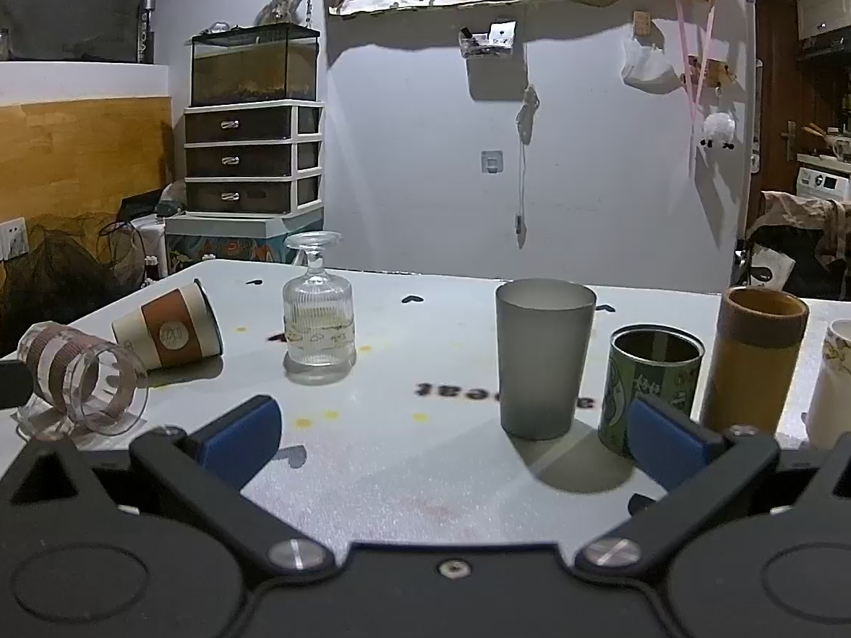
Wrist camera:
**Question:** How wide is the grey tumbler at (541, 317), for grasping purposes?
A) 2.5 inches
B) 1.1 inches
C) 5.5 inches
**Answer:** A

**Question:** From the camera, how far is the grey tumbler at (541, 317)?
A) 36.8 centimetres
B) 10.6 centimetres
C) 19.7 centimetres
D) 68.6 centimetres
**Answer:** A

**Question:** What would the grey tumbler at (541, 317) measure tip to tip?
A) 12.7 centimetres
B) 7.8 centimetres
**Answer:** A

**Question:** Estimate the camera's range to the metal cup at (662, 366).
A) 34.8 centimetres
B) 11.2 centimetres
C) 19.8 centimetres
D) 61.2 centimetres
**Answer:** A

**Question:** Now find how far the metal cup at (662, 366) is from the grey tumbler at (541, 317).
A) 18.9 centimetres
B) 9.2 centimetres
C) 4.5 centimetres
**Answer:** B

